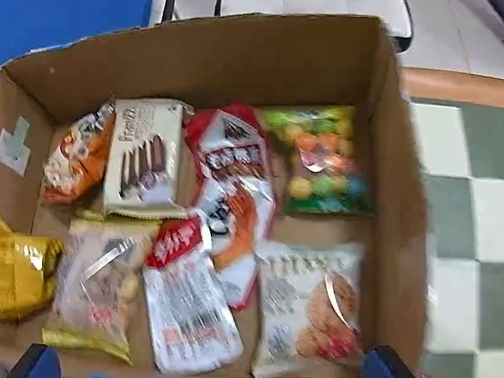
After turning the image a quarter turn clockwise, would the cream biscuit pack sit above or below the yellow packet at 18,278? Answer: below
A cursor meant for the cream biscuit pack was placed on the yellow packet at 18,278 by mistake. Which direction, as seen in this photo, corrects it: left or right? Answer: right
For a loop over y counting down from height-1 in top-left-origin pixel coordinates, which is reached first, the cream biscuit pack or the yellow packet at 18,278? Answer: the yellow packet
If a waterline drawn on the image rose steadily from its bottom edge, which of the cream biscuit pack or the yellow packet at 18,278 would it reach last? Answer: the cream biscuit pack
